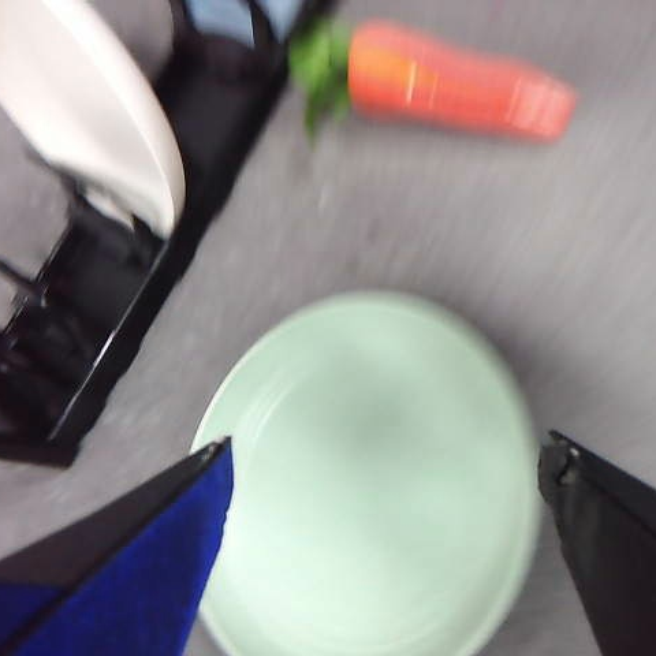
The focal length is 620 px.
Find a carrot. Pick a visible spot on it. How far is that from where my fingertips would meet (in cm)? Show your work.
Where the fingertips would meet: at (388, 454), depth ≈ 13.3 cm
Carrot: at (388, 69), depth ≈ 36.6 cm
Ahead = object depth − fingertip depth = 36.6 − 13.3 = 23.3 cm
Right of the fingertips ≈ 0.0 cm
Down from the fingertips ≈ -18.0 cm
Straight-line distance = √(ahead² + right² + down²) = √(23.3² + 0.0² + (-18.0)²) = 29.4 cm
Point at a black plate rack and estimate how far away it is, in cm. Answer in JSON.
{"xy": [28, 406], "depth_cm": 43.4}
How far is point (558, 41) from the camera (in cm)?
36.4
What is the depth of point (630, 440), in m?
0.29
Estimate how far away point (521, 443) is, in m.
0.30
